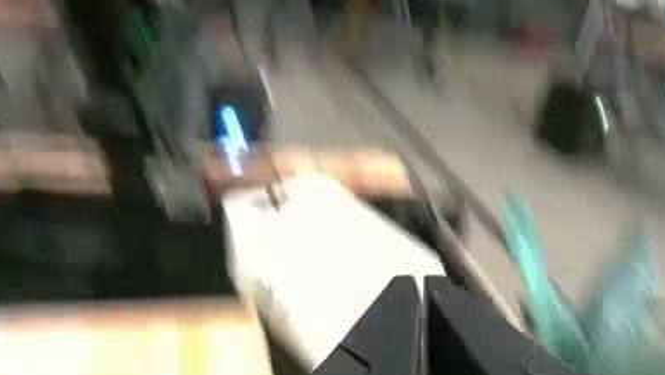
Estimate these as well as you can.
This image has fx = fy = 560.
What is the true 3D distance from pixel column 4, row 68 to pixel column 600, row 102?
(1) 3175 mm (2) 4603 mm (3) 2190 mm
1
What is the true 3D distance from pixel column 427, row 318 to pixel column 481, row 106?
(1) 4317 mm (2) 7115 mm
1
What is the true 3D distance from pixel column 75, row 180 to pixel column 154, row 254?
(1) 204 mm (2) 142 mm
2
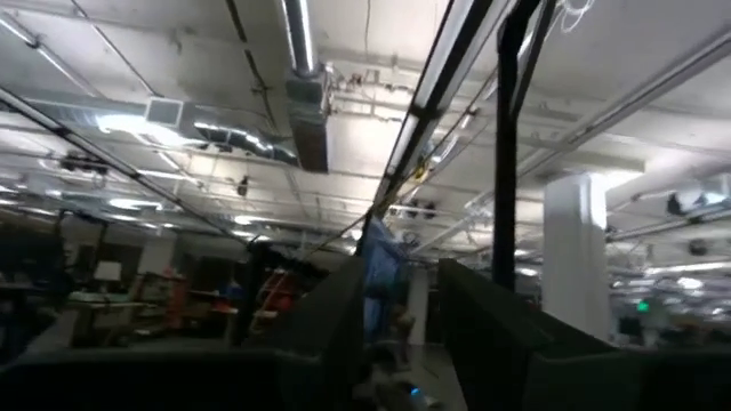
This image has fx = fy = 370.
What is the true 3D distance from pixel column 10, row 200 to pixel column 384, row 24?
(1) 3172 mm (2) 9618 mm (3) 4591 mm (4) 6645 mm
3
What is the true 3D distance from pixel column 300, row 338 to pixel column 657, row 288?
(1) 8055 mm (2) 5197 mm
2
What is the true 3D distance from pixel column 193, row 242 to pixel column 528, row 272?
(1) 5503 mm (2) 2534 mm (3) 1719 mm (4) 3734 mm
4
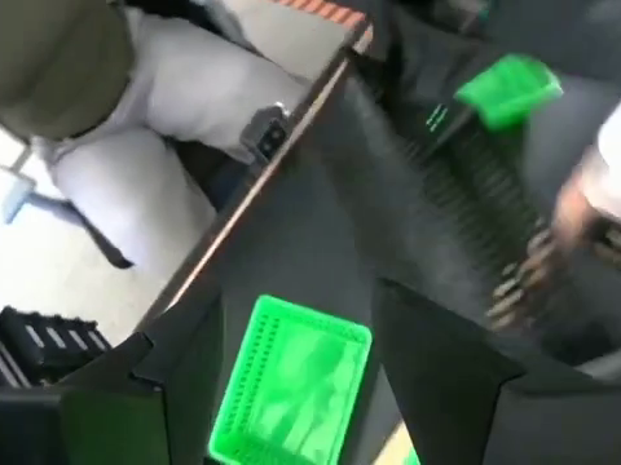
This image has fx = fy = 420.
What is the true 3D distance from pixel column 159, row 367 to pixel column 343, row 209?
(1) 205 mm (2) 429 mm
2
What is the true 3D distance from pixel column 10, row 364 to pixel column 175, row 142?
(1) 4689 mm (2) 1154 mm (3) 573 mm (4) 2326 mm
3
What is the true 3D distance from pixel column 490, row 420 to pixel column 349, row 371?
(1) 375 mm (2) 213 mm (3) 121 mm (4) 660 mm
1
